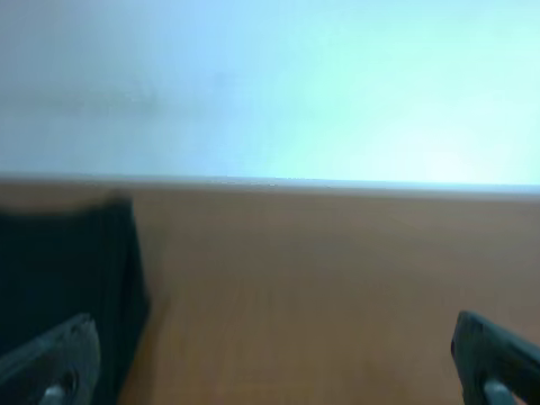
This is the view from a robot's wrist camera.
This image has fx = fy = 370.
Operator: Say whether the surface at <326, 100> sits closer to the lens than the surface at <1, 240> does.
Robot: No.
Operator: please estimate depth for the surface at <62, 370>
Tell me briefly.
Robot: The depth of the surface at <62, 370> is 80 mm.
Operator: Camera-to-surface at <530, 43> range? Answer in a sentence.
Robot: The estimated depth of the surface at <530, 43> from the camera is 564 mm.
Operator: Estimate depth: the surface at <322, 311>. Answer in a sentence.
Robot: Relative to the camera, the surface at <322, 311> sits at a depth of 376 mm.
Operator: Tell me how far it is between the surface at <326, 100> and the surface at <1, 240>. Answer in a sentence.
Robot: The surface at <326, 100> and the surface at <1, 240> sit about 490 mm from each other.
